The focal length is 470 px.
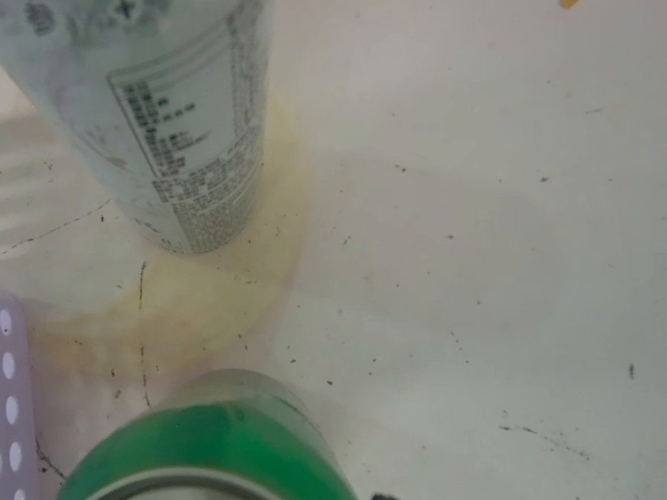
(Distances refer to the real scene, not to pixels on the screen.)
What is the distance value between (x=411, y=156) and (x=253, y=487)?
16.7cm

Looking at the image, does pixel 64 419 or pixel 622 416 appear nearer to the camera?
pixel 64 419

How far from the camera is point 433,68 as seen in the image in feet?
0.742

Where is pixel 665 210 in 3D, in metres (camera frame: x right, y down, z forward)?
(0.124, -0.014, 0.229)

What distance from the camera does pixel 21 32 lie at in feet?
0.185

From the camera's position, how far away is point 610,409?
0.679ft

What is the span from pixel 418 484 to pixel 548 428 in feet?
0.172

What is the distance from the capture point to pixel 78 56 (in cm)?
6.0

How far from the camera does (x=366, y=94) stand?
8.60 inches

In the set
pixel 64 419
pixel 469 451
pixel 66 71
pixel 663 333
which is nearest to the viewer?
pixel 66 71

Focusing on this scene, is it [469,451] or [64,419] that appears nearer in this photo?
[64,419]

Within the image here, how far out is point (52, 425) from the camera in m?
0.163

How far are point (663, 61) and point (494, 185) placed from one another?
0.088 m

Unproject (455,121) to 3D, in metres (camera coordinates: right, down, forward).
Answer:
(0.048, -0.051, 0.222)

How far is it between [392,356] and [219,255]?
0.078 m

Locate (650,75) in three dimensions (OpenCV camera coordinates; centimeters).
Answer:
(12.6, -6.8, 24.1)

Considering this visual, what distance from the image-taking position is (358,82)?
219mm

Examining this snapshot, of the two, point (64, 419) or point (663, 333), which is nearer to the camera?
point (64, 419)

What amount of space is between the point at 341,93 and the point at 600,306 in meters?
0.129

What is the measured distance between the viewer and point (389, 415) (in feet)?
0.626

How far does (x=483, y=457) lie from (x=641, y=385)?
0.064 meters

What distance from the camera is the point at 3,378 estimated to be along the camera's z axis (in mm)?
133

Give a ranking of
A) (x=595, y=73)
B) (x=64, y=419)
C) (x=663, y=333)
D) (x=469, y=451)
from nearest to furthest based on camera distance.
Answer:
(x=64, y=419) → (x=469, y=451) → (x=663, y=333) → (x=595, y=73)
